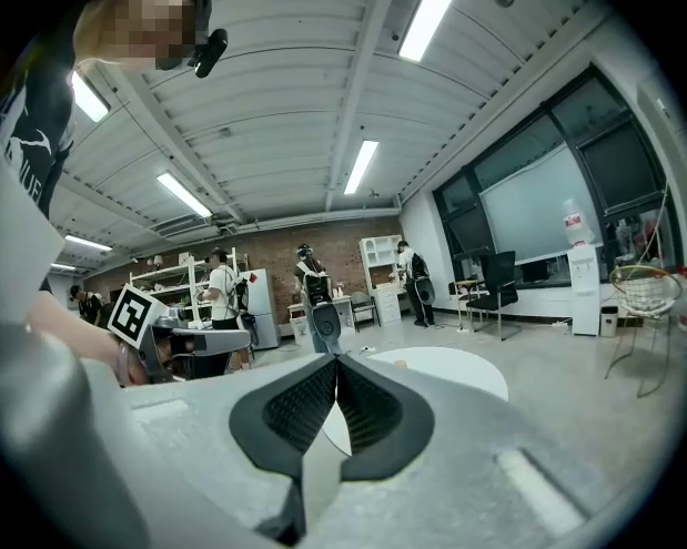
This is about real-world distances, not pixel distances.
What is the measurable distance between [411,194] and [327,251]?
225.5 cm

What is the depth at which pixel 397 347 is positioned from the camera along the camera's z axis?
2080mm

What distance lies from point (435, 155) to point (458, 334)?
2.942 m

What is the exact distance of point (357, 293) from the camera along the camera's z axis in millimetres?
3617

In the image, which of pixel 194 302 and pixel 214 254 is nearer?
pixel 214 254

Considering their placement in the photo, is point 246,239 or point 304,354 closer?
point 304,354

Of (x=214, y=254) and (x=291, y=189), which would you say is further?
(x=291, y=189)

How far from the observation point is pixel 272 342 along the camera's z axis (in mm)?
2824

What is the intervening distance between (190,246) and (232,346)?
468.5 centimetres

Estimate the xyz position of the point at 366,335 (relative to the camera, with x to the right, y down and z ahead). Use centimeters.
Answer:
(41.0, 107.3, 284.6)

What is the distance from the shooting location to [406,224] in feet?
12.894

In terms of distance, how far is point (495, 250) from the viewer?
84.25 inches

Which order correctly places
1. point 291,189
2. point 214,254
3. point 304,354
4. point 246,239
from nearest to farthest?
point 214,254, point 304,354, point 291,189, point 246,239

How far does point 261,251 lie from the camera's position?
350.7cm

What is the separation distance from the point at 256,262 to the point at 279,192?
1598 millimetres

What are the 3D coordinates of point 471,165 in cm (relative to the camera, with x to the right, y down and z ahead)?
(218.9, -184.9, 217.2)

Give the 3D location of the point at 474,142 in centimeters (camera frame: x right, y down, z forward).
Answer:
(191.4, -191.1, 169.5)

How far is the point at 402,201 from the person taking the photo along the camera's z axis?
12.321ft

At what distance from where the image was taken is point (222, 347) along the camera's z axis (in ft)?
0.593

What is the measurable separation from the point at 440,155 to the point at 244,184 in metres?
3.359

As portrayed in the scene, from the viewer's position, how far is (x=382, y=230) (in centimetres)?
402.7

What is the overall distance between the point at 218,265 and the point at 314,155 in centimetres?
197.1

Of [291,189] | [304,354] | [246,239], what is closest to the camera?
[304,354]
